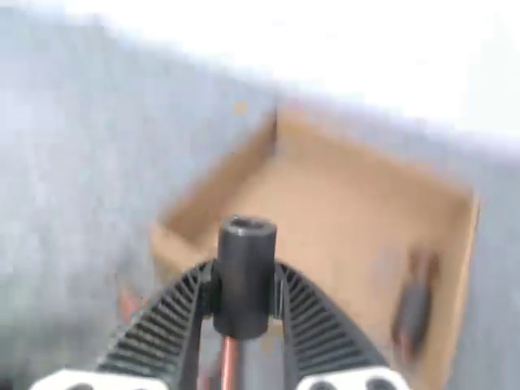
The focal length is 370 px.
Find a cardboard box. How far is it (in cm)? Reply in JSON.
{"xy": [341, 204], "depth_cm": 28.3}
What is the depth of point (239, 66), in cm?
42.8
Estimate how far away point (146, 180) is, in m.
0.28
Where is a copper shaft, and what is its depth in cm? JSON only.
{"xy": [231, 357], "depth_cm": 19.4}
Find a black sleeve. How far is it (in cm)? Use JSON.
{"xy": [245, 272], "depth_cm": 11.4}
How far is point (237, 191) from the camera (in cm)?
28.1
